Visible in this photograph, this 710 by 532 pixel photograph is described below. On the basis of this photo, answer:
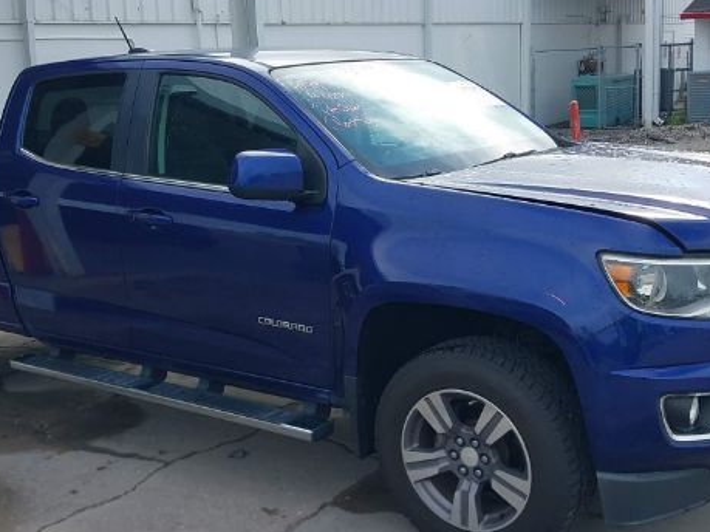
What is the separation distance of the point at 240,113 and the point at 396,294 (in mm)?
1239

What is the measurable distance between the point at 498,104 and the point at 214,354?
6.54ft

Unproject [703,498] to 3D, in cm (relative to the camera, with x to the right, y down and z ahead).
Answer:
(122, 82, 389)

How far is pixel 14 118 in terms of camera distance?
5701 mm

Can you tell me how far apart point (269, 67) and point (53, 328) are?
1.83m

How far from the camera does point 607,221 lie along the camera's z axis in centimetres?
379

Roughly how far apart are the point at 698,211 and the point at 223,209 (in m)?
1.97

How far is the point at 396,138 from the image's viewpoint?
4734mm

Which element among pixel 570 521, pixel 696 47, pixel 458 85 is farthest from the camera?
pixel 696 47

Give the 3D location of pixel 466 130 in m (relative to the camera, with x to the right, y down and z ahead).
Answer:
(0.51, -0.62, 5.09)

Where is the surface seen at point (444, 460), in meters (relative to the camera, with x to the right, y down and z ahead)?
(0.34, 0.75, 4.22)

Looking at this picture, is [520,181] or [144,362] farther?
[144,362]

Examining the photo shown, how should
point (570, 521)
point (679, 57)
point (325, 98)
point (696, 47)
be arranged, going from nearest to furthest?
point (570, 521) → point (325, 98) → point (696, 47) → point (679, 57)

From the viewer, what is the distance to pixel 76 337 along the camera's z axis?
5.51 meters

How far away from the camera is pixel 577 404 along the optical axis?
399cm

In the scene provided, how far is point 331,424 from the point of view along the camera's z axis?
15.2 feet

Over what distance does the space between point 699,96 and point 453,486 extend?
70.5ft

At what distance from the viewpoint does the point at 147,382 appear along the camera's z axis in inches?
208

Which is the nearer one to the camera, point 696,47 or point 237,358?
point 237,358

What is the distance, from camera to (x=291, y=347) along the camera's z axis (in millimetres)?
4600

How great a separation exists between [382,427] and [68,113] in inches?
94.9

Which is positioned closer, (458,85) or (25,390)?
(458,85)

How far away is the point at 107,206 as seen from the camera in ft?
16.9
